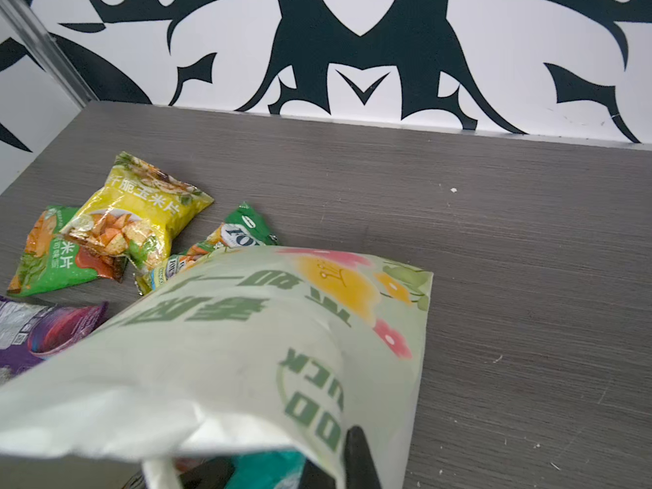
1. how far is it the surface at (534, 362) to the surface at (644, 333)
11.3 cm
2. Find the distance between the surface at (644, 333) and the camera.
29.7 cm
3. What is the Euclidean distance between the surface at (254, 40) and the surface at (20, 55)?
45.1 cm
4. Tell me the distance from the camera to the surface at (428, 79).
48.2 cm
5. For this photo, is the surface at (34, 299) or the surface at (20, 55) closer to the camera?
The surface at (34, 299)
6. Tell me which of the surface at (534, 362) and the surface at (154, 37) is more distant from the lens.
The surface at (154, 37)
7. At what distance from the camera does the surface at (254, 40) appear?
53.1 cm
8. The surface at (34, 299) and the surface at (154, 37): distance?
42.1 cm
